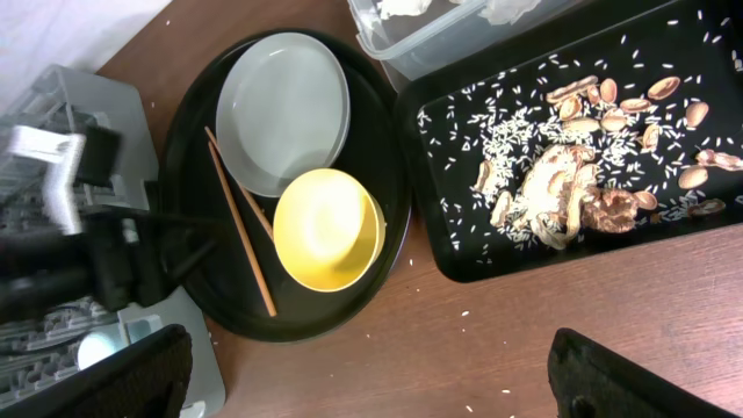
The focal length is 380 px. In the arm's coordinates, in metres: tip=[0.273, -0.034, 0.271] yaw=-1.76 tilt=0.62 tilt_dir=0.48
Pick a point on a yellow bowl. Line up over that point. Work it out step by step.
Yellow bowl: at (329, 218)
Going straight down, the gripper lands at: (491, 260)
Error right in the image ≈ -0.169 m
Error up in the image ≈ 0.039 m
Image right, in the arm's axes = (cos(yaw), sin(yaw)) = (cos(-1.76), sin(-1.76)) = (-0.188, -0.982)
Image up, in the arm's axes = (-sin(yaw), cos(yaw)) = (0.982, -0.188)
Move = error right * image right + error up * image up = -0.169 * (-0.188, -0.982) + 0.039 * (0.982, -0.188) = (0.070, 0.159) m
Goal = tip + move = (0.273, -0.034) + (0.070, 0.159) = (0.343, 0.125) m
Length of the move = sqrt(0.070^2 + 0.159^2) = 0.174 m
Lined up before moving (within 0.02 m)? 0.174 >= 0.02, so no
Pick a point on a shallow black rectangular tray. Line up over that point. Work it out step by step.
Shallow black rectangular tray: at (582, 36)
Going straight down, the gripper lands at: (491, 260)
Error right in the image ≈ 0.077 m
Error up in the image ≈ 0.194 m
Image right, in the arm's axes = (cos(yaw), sin(yaw)) = (cos(-1.76), sin(-1.76)) = (-0.188, -0.982)
Image up, in the arm's axes = (-sin(yaw), cos(yaw)) = (0.982, -0.188)
Move = error right * image right + error up * image up = 0.077 * (-0.188, -0.982) + 0.194 * (0.982, -0.188) = (0.176, -0.112) m
Goal = tip + move = (0.273, -0.034) + (0.176, -0.112) = (0.449, -0.146) m
Length of the move = sqrt(0.176^2 + (-0.112)^2) = 0.209 m
Lined up before moving (within 0.02 m)? 0.209 >= 0.02, so no
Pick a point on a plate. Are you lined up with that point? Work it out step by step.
Plate: at (282, 108)
Going straight down, the gripper lands at: (491, 260)
Error right in the image ≈ -0.237 m
Error up in the image ≈ 0.170 m
Image right, in the arm's axes = (cos(yaw), sin(yaw)) = (cos(-1.76), sin(-1.76)) = (-0.188, -0.982)
Image up, in the arm's axes = (-sin(yaw), cos(yaw)) = (0.982, -0.188)
Move = error right * image right + error up * image up = -0.237 * (-0.188, -0.982) + 0.170 * (0.982, -0.188) = (0.211, 0.201) m
Goal = tip + move = (0.273, -0.034) + (0.211, 0.201) = (0.484, 0.167) m
Length of the move = sqrt(0.211^2 + 0.201^2) = 0.291 m
Lined up (within 0.02 m)? 0.291 >= 0.02, so no
